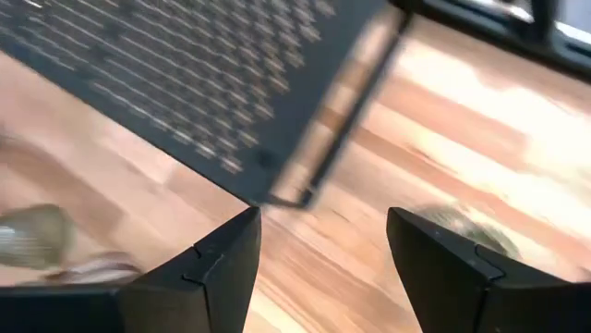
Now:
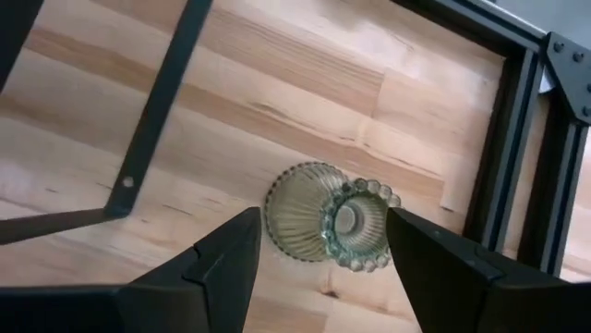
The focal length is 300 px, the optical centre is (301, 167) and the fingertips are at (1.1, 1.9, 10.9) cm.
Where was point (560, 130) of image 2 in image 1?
out of view
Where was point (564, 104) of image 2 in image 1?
out of view
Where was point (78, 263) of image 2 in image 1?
[274, 235]
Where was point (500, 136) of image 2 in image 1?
out of view
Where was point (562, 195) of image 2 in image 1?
out of view
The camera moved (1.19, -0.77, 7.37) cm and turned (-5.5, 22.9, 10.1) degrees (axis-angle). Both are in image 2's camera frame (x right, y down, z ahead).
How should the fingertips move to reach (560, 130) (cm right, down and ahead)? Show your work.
In image 1: out of view, so can't triangulate
Depth by eye ≈ 24.4 cm
Right of the camera ≈ 21.3 cm
Down from the camera ≈ -3.0 cm
Offset = (right, down, depth) - fingertips = (21.3, -3.0, 24.4) - (1.1, 1.9, 10.9) = (20.2, -4.9, 13.5) cm
Would closing now pinch that exact spot? no
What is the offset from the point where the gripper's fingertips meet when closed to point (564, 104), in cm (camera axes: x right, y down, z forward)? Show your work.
In image 1: out of view, so can't triangulate
Depth by eye ≈ 24.1 cm
Right of the camera ≈ 21.4 cm
Down from the camera ≈ -5.1 cm
Offset = (right, down, depth) - fingertips = (21.4, -5.1, 24.1) - (1.1, 1.9, 10.9) = (20.3, -7.0, 13.2) cm
Would closing now pinch that exact spot? no
